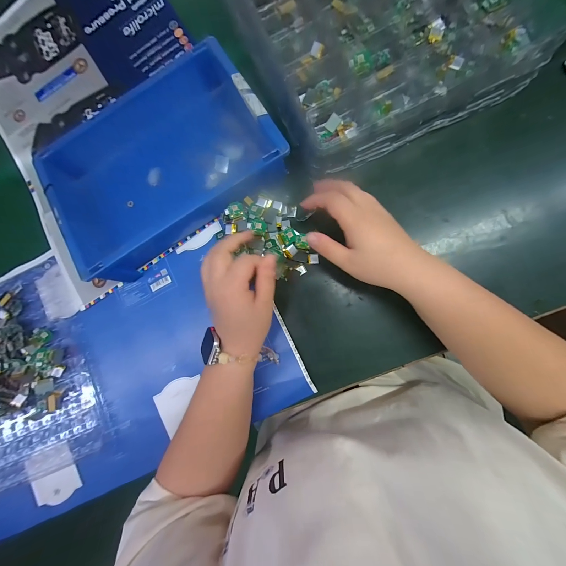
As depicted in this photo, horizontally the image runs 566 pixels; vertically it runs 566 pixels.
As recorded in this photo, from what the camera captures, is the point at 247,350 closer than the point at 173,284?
Yes

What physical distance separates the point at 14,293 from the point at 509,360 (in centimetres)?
65.1

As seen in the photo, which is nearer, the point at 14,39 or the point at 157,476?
the point at 157,476

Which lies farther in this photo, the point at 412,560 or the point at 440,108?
the point at 440,108

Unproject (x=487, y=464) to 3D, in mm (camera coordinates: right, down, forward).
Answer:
(157, 139, 190)

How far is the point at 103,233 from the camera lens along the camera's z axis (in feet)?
1.111

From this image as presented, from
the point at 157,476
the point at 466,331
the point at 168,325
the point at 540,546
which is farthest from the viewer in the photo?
the point at 168,325

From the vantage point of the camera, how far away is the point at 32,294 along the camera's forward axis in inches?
15.06

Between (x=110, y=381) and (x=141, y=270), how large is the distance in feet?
0.554

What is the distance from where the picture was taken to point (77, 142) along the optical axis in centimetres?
36.2

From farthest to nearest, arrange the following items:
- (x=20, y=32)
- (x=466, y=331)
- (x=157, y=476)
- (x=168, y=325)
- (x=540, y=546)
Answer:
(x=20, y=32) > (x=168, y=325) > (x=157, y=476) > (x=466, y=331) > (x=540, y=546)

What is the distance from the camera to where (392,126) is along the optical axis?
30.7 centimetres

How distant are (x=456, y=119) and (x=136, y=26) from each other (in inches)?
21.40

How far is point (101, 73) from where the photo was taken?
437 millimetres

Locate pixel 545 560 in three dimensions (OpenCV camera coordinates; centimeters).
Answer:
(15.0, 15.9, 14.3)

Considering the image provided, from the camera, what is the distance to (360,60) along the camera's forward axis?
31.2cm

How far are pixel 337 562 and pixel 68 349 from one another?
1.374 ft

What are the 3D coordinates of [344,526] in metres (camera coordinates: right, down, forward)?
(0.043, 0.170, 0.174)

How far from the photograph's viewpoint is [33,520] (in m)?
0.363

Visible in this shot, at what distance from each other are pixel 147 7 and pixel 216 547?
75.6 cm

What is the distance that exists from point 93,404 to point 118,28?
2.049 ft

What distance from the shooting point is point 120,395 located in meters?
0.367

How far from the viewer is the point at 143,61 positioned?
16.79 inches
